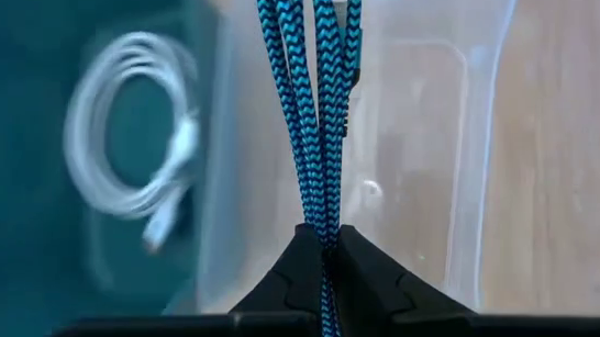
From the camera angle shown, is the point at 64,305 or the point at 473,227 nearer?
the point at 473,227

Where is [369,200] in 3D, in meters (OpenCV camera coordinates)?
(0.046, 0.021, 0.237)

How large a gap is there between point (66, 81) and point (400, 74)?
0.276 meters

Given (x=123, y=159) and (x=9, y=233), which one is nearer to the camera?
(x=9, y=233)

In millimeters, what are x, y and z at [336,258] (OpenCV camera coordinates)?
(9, 23, 91)

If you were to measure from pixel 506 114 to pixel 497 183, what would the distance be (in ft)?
0.137

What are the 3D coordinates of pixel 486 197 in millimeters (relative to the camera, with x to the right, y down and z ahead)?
(112, 17, 216)

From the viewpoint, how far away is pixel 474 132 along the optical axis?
220mm

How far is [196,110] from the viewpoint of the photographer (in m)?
0.271

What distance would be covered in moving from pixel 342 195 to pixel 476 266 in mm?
92

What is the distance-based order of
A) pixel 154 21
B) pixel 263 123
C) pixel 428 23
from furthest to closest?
pixel 154 21, pixel 263 123, pixel 428 23

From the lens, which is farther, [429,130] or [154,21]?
[154,21]

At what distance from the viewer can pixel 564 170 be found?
204 mm

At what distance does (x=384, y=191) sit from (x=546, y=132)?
9.9 centimetres

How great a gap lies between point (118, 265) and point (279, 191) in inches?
5.92

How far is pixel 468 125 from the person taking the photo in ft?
0.725

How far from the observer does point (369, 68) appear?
0.241m

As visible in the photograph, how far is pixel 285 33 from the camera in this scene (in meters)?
0.094

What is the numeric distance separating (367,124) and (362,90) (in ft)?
0.077

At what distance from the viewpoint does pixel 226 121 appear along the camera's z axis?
0.273 meters

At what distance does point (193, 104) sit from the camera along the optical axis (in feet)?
0.892

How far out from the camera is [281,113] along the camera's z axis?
0.259 m

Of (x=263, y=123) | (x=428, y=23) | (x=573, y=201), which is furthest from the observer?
(x=263, y=123)
